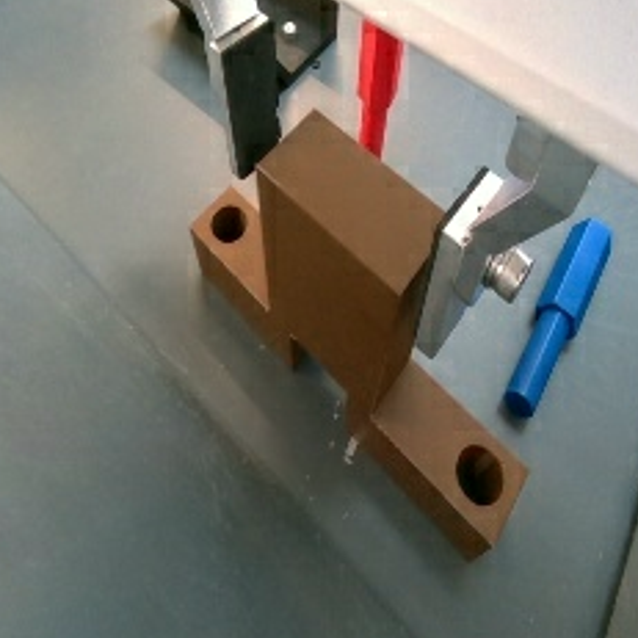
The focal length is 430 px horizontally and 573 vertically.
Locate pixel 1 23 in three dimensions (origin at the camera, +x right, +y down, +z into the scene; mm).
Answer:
(-258, -181, 344)

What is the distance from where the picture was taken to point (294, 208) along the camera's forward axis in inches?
5.56

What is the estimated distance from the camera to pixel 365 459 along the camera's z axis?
0.210 m

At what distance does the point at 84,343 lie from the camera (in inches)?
7.75

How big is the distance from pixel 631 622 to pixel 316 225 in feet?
0.567

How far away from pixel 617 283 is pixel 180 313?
25.2 cm

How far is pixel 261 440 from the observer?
213 millimetres

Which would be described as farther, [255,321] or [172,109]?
[172,109]

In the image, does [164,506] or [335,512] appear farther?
[335,512]

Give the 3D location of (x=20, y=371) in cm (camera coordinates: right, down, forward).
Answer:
(-11.8, 1.6, 16.7)

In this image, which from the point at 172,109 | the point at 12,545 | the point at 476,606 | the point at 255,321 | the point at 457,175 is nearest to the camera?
the point at 12,545

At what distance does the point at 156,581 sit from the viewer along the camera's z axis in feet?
0.440

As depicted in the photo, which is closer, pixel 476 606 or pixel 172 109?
pixel 476 606

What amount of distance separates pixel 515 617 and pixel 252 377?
14.6cm

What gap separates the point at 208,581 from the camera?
0.144 meters

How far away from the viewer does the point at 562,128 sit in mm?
63

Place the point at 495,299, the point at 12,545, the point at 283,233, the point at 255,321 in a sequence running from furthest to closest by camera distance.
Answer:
the point at 495,299
the point at 255,321
the point at 283,233
the point at 12,545

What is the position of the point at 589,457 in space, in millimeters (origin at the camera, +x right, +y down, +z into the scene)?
(133, 51, 211)

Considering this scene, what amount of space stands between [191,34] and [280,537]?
11.87 inches

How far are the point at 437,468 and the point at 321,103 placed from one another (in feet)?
0.702

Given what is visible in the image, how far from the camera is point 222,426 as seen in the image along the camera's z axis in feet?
0.701

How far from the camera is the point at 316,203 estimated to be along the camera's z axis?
138 mm
